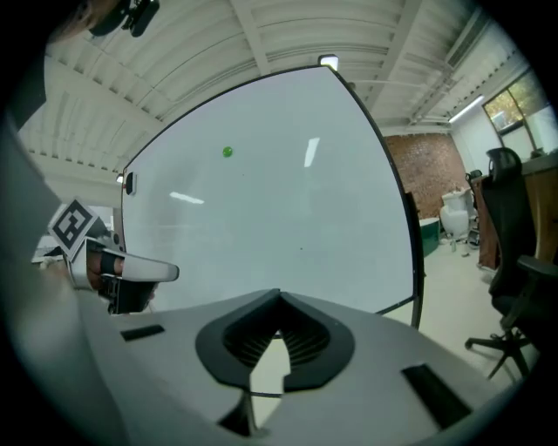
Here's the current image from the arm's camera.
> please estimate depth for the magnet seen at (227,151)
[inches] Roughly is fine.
14 in
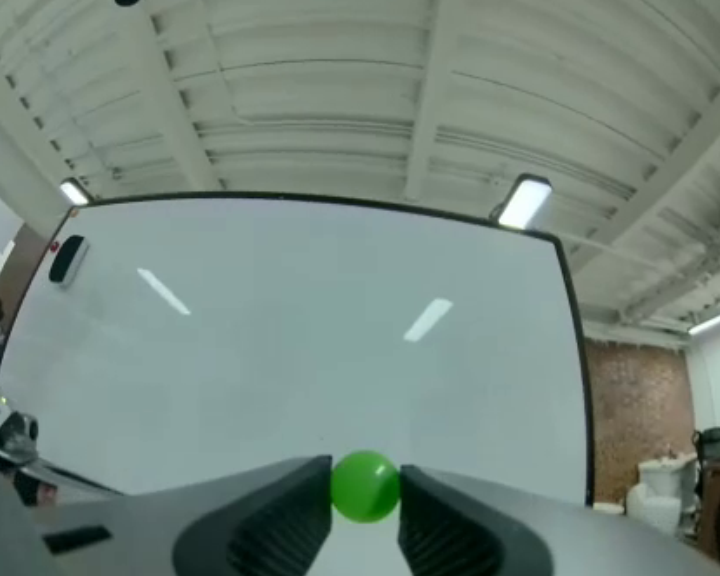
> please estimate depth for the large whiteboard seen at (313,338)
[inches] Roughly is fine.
14 in
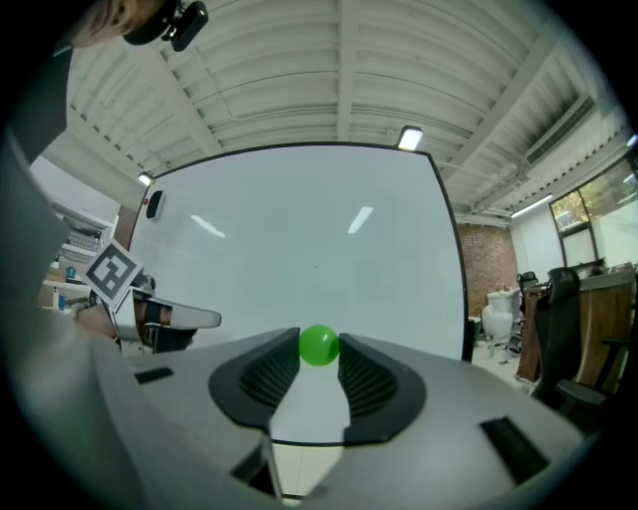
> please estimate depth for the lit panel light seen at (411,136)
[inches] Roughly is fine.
40 in
